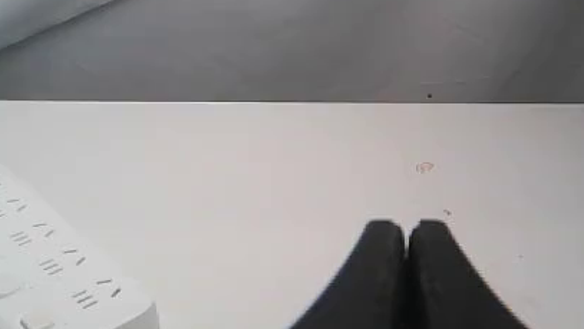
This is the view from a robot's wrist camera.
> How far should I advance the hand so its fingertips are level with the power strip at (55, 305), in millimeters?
225 mm in the pointing direction.
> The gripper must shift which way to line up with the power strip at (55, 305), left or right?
From what I can see, left.
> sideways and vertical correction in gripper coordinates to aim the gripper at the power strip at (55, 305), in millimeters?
Move 183 mm left and 160 mm down.
